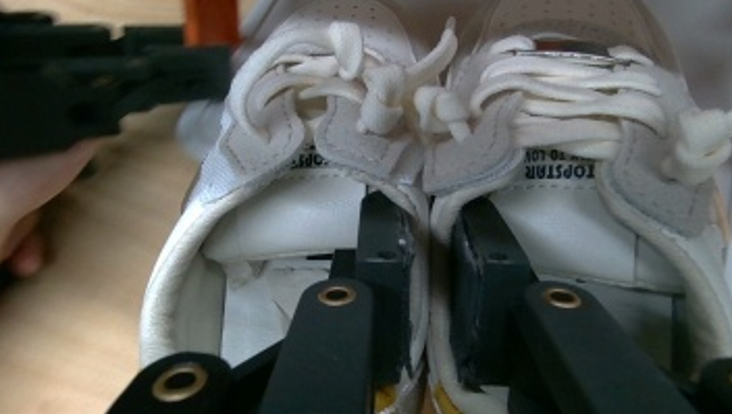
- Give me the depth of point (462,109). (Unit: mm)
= 103
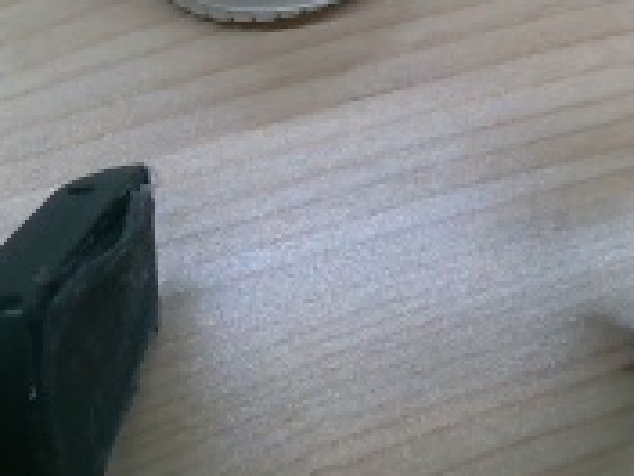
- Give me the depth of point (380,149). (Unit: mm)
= 120
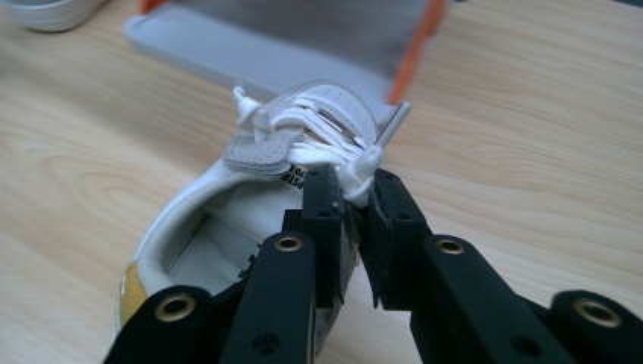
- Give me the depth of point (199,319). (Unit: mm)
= 56
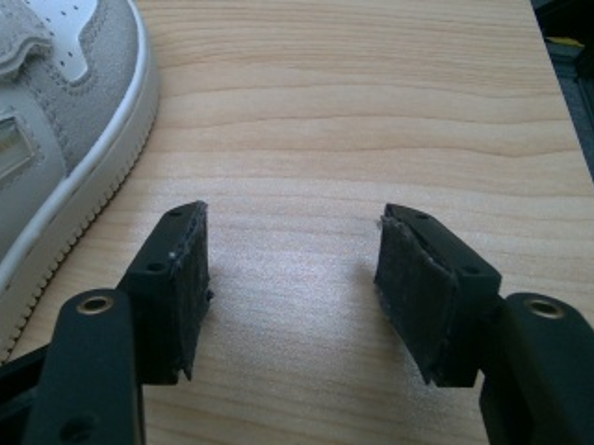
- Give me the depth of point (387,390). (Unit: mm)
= 100
